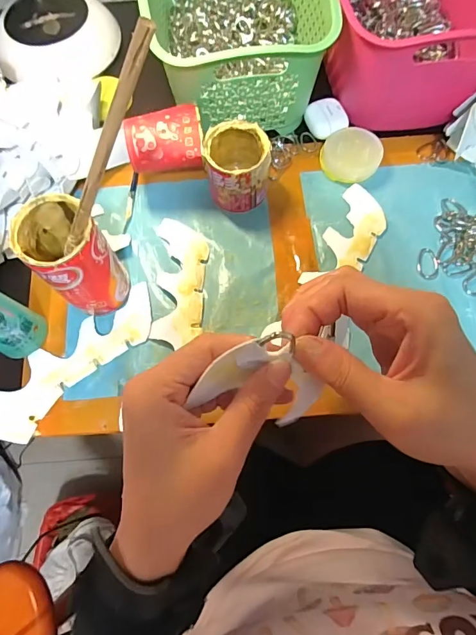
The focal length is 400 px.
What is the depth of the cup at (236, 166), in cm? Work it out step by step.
Edge pixels: (236, 119), (236, 212)
Actual span ≈ 10.1 cm
Span in the image = 212 − 119 = 93 px
Depth = focal length × actual span / span in the image = 400 × 10.1 / 93 = 43.4 cm
